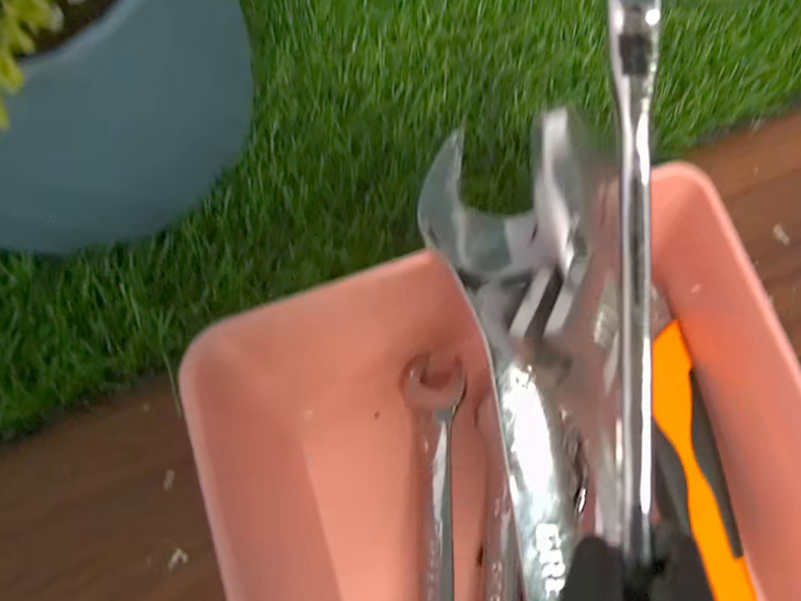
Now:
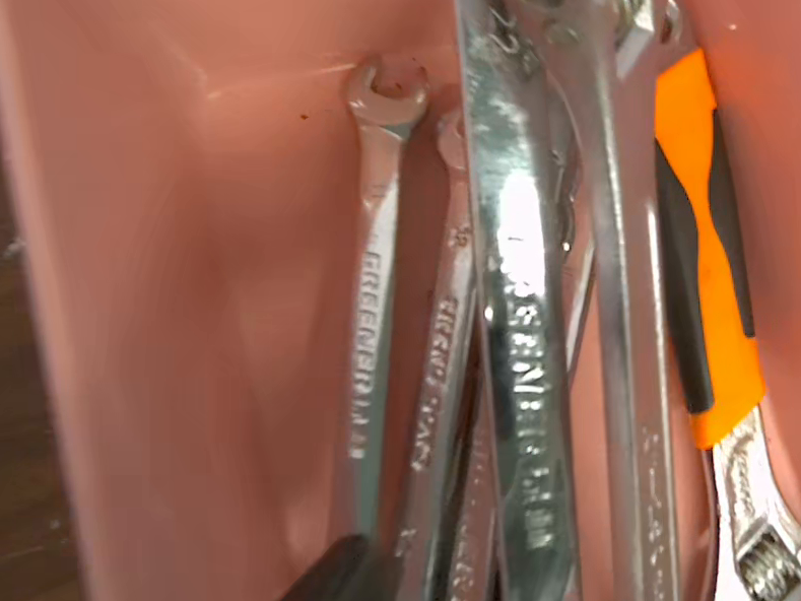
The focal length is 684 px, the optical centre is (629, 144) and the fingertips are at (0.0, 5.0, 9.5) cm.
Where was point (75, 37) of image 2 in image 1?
[235, 433]
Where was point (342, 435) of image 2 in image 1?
out of view
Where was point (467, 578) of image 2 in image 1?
out of view
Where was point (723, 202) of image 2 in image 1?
[704, 446]
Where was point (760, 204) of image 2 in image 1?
[734, 441]
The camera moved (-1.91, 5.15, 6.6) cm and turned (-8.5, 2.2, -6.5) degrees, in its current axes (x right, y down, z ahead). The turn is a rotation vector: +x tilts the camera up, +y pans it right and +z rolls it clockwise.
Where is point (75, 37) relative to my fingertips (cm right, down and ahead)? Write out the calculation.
In image 1: (235, 433)
Lens distortion: small, but non-square pixels can throw off triangulation
Depth by eye ≈ 12.6 cm
Right of the camera = (x - centre x) · depth / focal length = (75 - 629) · 12.6 / 684 = -10.2 cm
Down from the camera = (y - centre y) · depth / focal length = (37 - 144) · 12.6 / 684 = -2.0 cm
From the fingertips = (right, down, depth) - fingertips = (-10.2, -2.0, 12.6) - (0.0, 5.0, 9.5) = (-10.2, -7.0, 3.1) cm
If I closed now, would that point be between the fingertips? no
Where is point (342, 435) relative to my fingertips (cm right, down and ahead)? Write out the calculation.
In image 1: out of view, so can't triangulate
Depth by eye ≈ 16.6 cm
Right of the camera ≈ -7.0 cm
Down from the camera ≈ 6.6 cm
From the fingertips = (right, down, depth) - fingertips = (-7.0, 6.6, 16.6) - (0.0, 5.0, 9.5) = (-7.0, 1.6, 7.1) cm
If I closed now, would that point be between the fingertips? no
